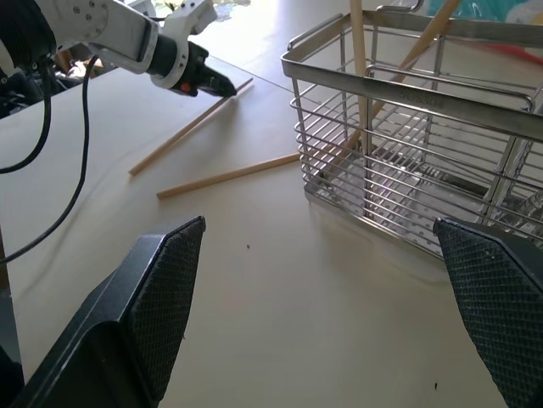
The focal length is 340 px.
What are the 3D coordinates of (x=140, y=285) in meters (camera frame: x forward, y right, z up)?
(0.064, -0.024, -0.016)

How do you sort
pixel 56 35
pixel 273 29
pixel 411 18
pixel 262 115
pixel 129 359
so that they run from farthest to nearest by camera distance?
pixel 273 29, pixel 262 115, pixel 56 35, pixel 411 18, pixel 129 359

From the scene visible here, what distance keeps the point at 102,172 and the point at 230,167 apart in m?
0.172

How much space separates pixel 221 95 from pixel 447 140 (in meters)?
0.306

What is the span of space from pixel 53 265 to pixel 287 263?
0.772ft

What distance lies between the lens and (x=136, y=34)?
0.360 metres

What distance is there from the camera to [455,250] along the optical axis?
9.2 centimetres

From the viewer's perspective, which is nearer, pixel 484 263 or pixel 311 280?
pixel 484 263

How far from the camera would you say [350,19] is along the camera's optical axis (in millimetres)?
245

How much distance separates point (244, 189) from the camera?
35.3 centimetres

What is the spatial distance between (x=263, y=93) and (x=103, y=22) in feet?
0.749

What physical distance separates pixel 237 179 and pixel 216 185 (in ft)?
0.076

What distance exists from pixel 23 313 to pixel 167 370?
0.308 metres

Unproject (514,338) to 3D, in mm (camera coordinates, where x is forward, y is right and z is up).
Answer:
(67, 50, -28)

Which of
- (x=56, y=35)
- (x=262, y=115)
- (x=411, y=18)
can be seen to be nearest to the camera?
(x=411, y=18)

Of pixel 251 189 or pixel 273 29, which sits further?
pixel 273 29

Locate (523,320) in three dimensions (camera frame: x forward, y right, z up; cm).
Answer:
(6.5, 5.0, -2.3)

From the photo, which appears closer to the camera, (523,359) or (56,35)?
(523,359)

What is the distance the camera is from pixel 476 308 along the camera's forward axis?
3.16 inches

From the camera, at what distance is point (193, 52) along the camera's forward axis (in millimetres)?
422

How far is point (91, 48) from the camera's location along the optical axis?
13.48 inches

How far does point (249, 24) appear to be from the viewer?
71.9 centimetres

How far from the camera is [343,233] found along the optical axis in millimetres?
290
